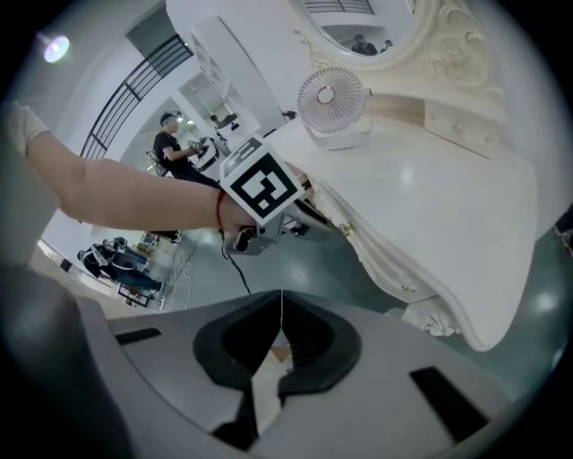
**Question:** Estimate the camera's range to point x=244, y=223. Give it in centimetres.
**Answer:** 16.7 centimetres.

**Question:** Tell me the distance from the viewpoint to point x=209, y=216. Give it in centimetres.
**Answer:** 14.5 centimetres.

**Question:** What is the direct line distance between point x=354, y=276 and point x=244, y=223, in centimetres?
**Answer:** 80.3 centimetres.

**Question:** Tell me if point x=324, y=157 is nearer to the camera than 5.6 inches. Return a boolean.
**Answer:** False

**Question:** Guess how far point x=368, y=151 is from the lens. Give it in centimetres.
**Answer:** 24.3 centimetres.

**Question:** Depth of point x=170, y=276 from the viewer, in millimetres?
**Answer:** 2061 millimetres.

